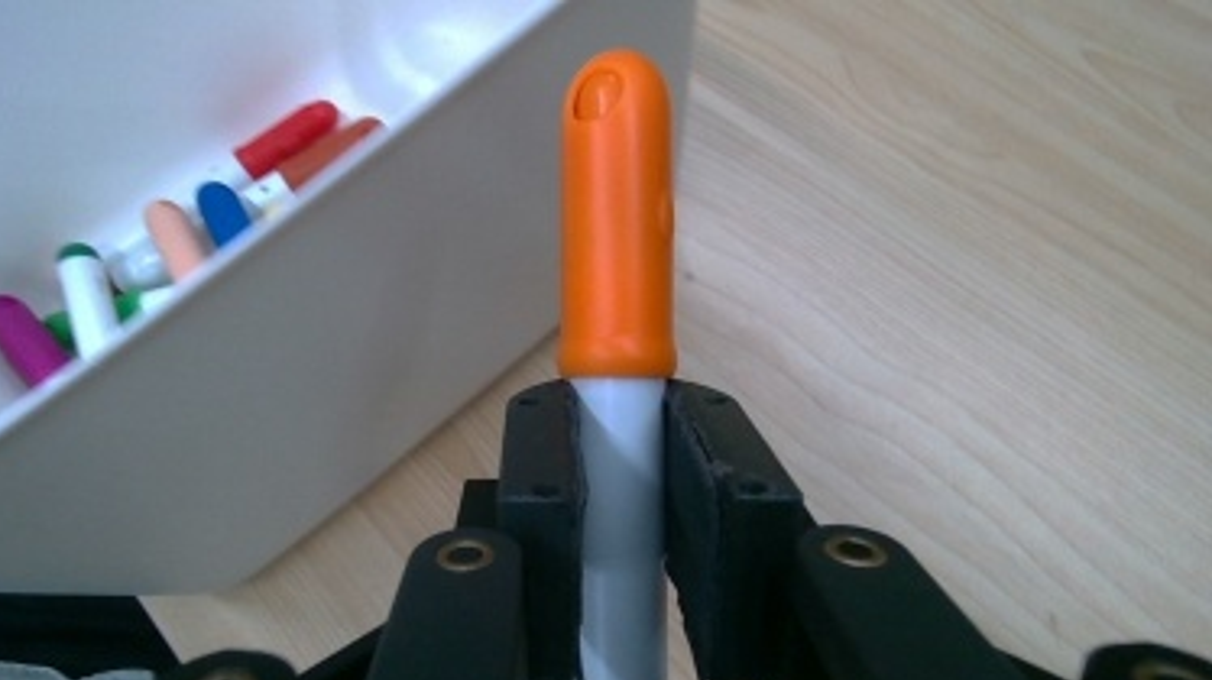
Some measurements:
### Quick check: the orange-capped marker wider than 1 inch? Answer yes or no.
no

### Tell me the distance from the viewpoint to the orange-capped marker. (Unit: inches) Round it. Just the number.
4

